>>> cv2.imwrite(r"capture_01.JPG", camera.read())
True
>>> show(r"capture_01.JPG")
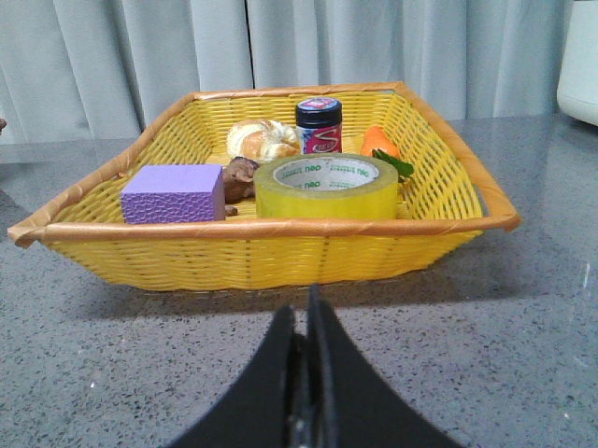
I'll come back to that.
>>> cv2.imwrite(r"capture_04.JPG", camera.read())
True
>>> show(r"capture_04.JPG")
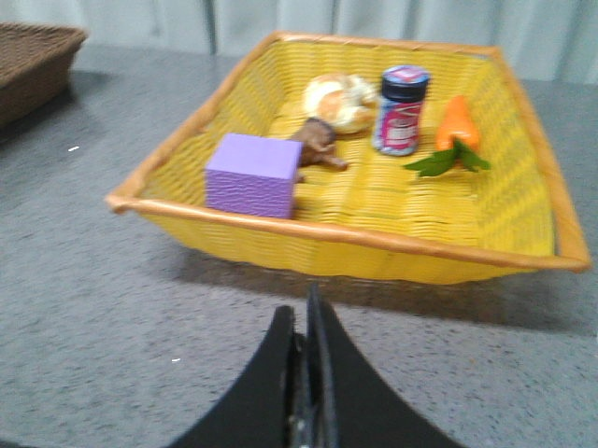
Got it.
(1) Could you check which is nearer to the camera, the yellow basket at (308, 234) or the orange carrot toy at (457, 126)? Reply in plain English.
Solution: The nearer one is the yellow basket.
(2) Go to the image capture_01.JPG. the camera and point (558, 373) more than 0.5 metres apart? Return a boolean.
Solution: False
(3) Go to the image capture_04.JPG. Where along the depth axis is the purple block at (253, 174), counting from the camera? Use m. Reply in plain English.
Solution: I'd estimate 0.314 metres.
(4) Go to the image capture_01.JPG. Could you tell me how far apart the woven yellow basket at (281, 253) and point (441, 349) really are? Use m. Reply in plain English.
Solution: They're about 0.103 metres apart.
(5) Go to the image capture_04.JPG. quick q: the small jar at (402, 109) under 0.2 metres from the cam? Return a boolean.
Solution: False
